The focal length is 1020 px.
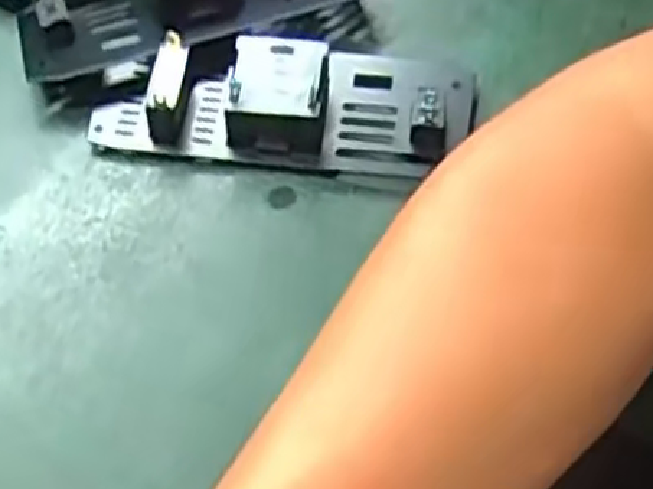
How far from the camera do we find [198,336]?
0.337 metres

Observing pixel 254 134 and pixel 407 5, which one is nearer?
pixel 254 134

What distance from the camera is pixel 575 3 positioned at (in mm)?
433

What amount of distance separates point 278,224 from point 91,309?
0.072 m

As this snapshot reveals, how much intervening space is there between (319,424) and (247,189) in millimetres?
131

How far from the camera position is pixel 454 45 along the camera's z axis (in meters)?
0.405

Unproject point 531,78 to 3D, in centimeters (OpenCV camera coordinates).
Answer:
(8.2, -6.7, 41.4)

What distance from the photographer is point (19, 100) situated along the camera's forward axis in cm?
39.1

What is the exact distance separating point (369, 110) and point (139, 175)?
8.9cm

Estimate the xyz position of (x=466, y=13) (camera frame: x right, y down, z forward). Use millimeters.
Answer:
(57, -95, 422)

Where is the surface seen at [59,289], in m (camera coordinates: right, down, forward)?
(-0.092, 0.015, 0.345)

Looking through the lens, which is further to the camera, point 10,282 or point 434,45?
point 434,45

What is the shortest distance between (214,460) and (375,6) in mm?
202

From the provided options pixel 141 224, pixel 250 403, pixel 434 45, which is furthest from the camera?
pixel 434 45

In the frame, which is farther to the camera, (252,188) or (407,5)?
(407,5)

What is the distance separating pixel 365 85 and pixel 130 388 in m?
0.146

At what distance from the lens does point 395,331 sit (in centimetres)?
27.0

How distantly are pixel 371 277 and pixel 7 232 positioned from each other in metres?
0.146

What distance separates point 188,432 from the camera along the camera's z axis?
320 mm

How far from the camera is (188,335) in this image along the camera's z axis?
0.338 metres

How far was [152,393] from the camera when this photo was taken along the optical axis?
0.327m

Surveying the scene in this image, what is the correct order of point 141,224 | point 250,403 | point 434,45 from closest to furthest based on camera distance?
1. point 250,403
2. point 141,224
3. point 434,45

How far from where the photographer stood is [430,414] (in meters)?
0.261
